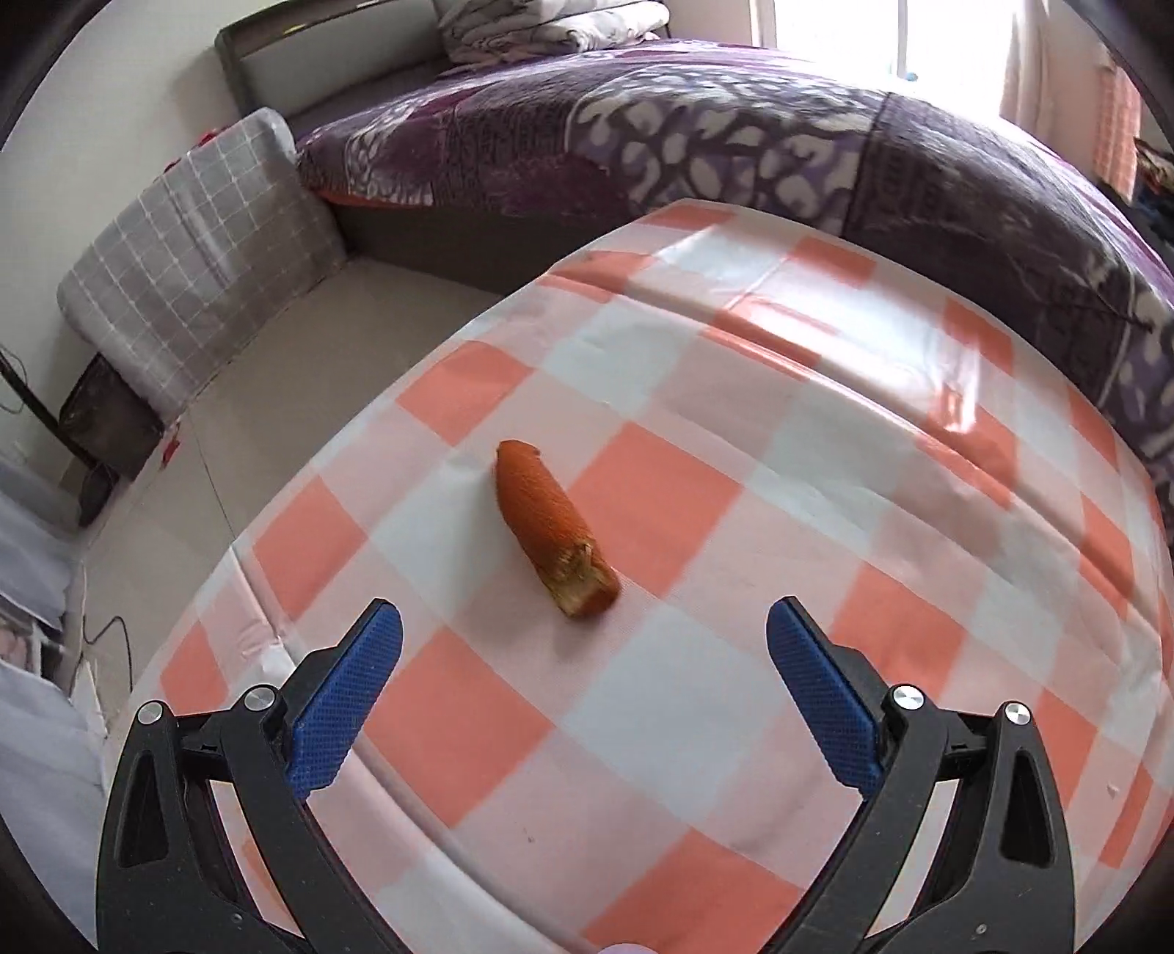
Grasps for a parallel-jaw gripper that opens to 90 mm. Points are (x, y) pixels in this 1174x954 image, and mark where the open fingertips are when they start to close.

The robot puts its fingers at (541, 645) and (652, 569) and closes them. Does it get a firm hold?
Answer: No

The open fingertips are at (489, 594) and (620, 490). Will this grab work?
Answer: Yes

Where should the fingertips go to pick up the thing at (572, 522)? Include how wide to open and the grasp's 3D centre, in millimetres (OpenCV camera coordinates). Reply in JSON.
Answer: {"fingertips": [[491, 556], [597, 493]], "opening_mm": 47, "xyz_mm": [-16, 17, 169]}

